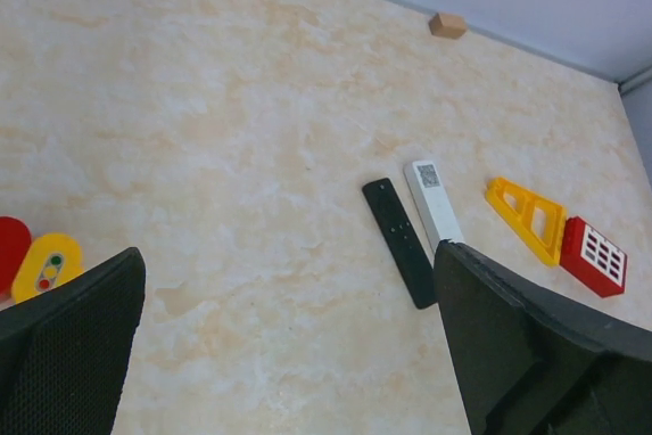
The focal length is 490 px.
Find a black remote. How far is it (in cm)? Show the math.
Position in the image: (394, 224)
Endpoints: (375, 181), (432, 304)
Size in the image = √((432 - 375)² + (304 - 181)²) = 136 px
Actual size ≈ 15.0 cm
Depth = focal length × actual size / size in the image = 490 × 15.0 / 136 = 54.0 cm
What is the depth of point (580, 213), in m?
0.718
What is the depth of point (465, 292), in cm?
12.7
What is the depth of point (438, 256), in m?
0.150
